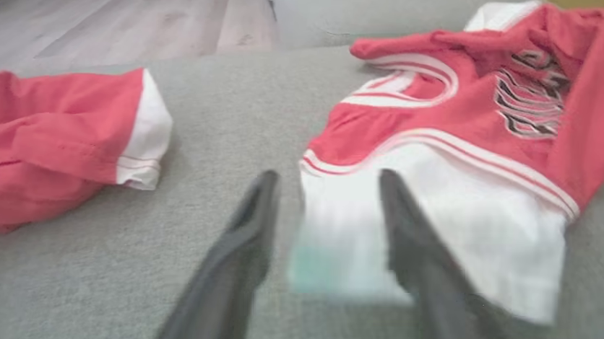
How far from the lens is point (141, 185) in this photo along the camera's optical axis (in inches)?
7.86

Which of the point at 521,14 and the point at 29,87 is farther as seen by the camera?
the point at 521,14

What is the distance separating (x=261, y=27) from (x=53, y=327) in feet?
5.467

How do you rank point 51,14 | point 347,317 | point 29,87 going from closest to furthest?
point 347,317, point 29,87, point 51,14

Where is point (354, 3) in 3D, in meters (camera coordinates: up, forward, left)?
(0.306, 0.628, -0.096)

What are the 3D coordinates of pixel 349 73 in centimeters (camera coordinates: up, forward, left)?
(9.0, 32.2, -4.4)

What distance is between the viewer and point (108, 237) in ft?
0.604

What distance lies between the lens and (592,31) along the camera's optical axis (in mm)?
231

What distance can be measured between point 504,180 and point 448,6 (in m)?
0.569

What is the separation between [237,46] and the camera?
1.455m

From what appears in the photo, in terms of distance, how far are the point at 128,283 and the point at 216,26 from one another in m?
1.728

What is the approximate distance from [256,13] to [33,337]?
1919 millimetres

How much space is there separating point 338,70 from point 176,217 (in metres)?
0.208

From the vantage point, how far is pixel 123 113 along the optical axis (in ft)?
0.659

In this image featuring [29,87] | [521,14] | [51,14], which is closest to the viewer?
[29,87]

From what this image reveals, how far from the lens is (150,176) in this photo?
0.657 feet

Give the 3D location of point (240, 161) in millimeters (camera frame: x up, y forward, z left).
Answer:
(5, 224, 38)

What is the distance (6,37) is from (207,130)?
199.1cm

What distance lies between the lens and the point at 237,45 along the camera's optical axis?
1455 mm

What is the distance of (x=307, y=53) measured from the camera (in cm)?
37.8

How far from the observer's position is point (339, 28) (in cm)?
58.5

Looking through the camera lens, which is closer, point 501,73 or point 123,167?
point 123,167
